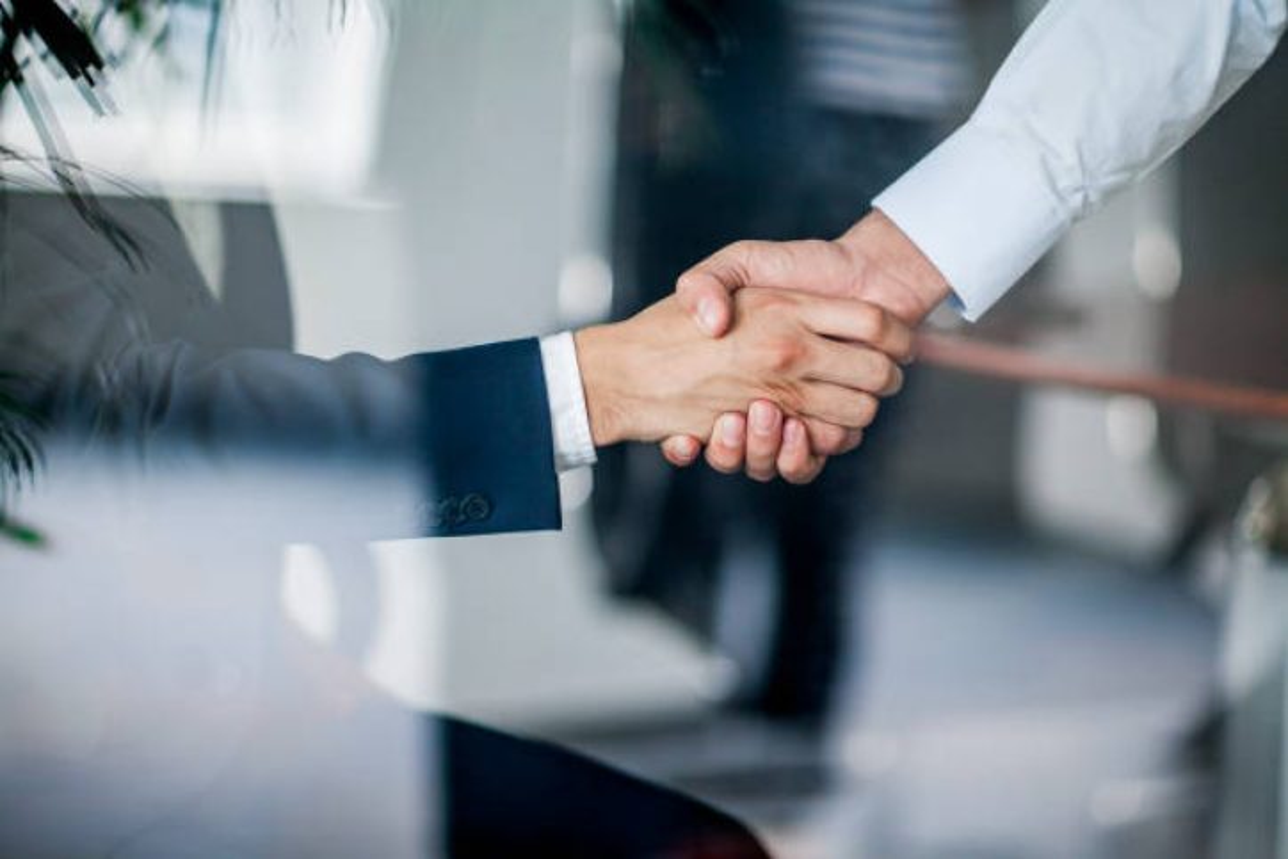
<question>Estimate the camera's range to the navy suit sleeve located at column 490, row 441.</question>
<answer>4.3 feet</answer>
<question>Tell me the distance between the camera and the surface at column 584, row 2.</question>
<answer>4.3 feet</answer>
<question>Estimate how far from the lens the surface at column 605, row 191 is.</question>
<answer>4.6 feet</answer>
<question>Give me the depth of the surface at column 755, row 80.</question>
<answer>4.5 feet</answer>
